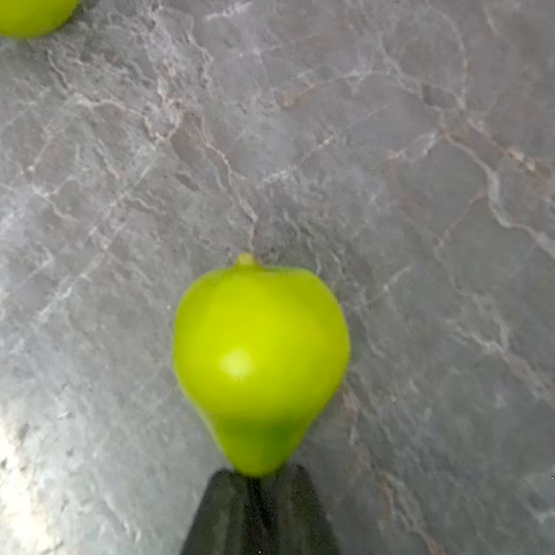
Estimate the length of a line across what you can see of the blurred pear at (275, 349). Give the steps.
Real size ≈ 3.0 cm
Edge pixels: (193, 402), (341, 308)
Apparent size = sqrt((341 - 193)^2 + (402 - 308)^2) = 175 px
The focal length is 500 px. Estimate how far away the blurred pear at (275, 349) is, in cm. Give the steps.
Depth = focal length * real size / apparent size = 500 * 3.0 / 175 = 8.6 cm
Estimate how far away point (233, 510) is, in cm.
8.0
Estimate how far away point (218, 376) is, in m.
0.082
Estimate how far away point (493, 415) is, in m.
0.100
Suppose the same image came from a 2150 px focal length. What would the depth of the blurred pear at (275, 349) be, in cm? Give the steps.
Depth = focal length * real size / apparent size = 2150 * 3.0 / 175 = 36.9 cm
